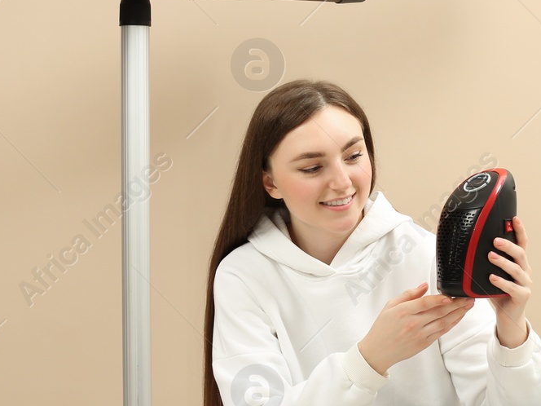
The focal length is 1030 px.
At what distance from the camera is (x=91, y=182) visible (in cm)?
188

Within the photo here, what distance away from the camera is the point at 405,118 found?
5.96 ft

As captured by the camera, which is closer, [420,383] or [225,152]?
[420,383]

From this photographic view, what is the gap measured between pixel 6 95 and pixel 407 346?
101 centimetres

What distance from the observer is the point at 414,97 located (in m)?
1.81

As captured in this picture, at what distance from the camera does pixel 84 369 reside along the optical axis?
1880 mm

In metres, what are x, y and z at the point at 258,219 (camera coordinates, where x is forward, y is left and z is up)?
(1.42, 0.02, -0.02)

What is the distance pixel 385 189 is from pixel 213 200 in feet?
1.00

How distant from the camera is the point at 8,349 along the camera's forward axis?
1.90 metres

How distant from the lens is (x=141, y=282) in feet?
4.99

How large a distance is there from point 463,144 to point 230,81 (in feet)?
1.40

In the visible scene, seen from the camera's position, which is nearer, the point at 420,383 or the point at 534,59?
the point at 420,383

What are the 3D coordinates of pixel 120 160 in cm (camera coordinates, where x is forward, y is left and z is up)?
(187, 26, 7)

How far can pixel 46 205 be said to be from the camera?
188cm

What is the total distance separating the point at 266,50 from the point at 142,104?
1.24ft

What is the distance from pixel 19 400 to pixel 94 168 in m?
0.43

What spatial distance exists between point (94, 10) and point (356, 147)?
29.5 inches

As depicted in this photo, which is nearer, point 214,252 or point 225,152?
point 214,252

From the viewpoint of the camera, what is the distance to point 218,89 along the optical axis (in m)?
1.85

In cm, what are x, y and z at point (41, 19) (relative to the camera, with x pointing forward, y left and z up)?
(190, 40, 32)

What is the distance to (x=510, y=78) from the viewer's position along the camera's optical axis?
1.79 metres
